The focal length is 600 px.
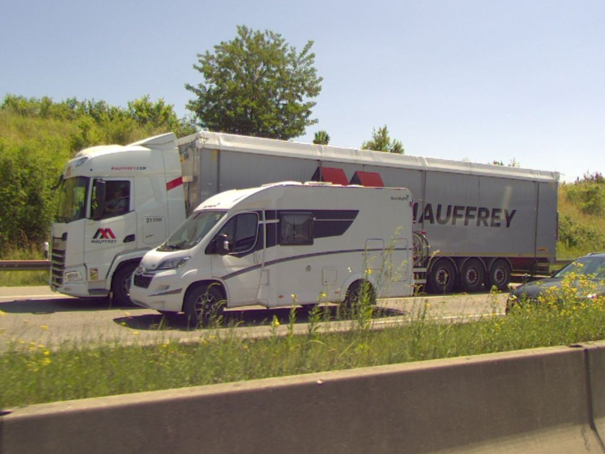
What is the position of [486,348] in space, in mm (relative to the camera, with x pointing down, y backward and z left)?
(690, -3615, -1089)

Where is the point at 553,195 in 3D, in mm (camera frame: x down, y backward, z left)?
(-1054, -21766, -8865)

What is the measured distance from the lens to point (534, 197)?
21115mm

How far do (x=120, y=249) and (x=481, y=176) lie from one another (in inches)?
466

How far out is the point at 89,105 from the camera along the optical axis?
1456 inches

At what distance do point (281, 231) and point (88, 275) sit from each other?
465 centimetres

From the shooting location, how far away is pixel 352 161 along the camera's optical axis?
1681cm

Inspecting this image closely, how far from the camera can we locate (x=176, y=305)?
1069 centimetres

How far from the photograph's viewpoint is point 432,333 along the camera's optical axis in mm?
4415

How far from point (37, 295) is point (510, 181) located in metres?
15.0

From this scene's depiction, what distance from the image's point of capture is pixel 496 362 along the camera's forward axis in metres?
3.53

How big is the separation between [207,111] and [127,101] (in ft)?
24.6

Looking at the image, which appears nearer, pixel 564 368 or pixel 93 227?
pixel 564 368

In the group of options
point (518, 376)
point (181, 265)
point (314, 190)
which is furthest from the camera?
point (314, 190)

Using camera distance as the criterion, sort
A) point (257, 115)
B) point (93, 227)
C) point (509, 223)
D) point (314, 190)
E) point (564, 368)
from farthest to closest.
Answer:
point (257, 115)
point (509, 223)
point (93, 227)
point (314, 190)
point (564, 368)

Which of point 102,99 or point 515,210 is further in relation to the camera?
point 102,99

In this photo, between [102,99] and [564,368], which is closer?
[564,368]

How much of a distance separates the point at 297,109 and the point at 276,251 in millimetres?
25993

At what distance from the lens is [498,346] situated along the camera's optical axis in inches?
142

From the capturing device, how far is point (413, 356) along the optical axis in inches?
131

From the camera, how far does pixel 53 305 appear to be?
12585 millimetres

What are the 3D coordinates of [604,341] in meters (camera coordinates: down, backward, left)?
(0.74, -4.09, -2.00)

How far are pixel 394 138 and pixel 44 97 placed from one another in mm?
22121
